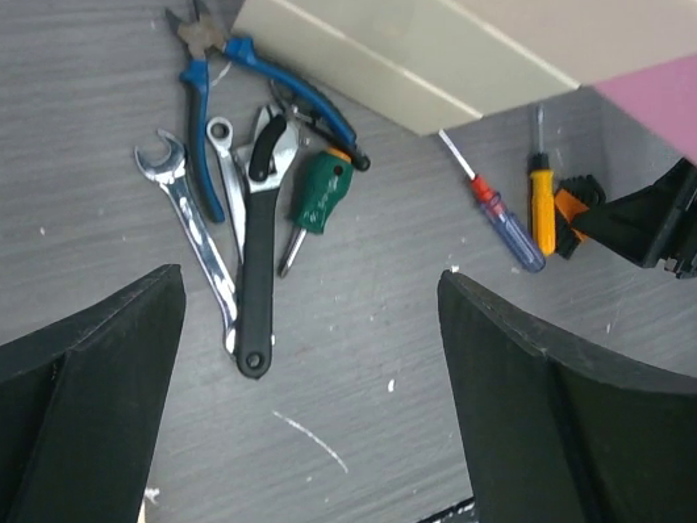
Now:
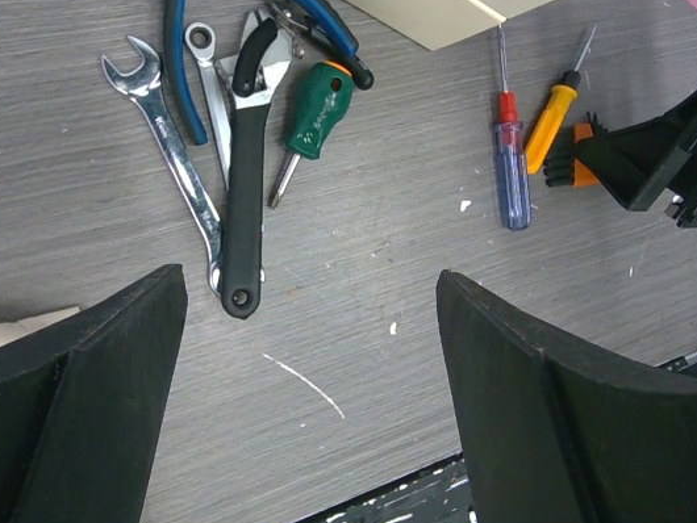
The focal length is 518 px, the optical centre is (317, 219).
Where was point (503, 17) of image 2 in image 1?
[479, 114]
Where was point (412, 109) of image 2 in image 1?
[404, 187]
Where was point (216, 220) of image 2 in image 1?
[232, 289]
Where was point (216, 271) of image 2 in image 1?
[231, 335]
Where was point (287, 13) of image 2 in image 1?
[294, 108]
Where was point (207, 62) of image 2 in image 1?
[225, 152]
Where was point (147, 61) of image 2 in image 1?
[174, 151]
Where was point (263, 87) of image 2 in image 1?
[274, 171]
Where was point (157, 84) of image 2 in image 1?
[181, 172]
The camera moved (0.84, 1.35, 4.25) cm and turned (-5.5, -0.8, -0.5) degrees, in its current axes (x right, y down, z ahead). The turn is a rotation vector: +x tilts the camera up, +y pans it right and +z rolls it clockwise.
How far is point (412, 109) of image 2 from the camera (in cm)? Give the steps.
In image 1: (404, 187)
Lens distortion: small
With the camera's turn undone = (404, 187) rotated by (5.5, 0.8, 0.5) degrees = (413, 137)
Parallax in y = 137 - 109 = 28 px
Pixels from centre = 137 - 219 = -82 px
Depth = (focal length * move down - pixels from centre * move ahead) / parallax = (518 * 1.35 - (-82) * 4.25) / 28 = (699.3 - (-348.5)) / 28 = 1047.8 / 28 = 37.4 cm
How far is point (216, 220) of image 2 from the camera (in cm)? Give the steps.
In image 1: (232, 289)
Lens distortion: small
With the camera's turn undone = (232, 289) rotated by (5.5, 0.8, 0.5) degrees = (240, 238)
Parallax in x = 240 - 216 = 24 px
Pixels from centre = 240 - 317 = -77 px
Depth = (focal length * move right - pixels from centre * move ahead) / parallax = (518 * 0.84 - (-77) * 4.25) / 24 = (435.12 - (-327.25)) / 24 = 762.37 / 24 = 31.8 cm
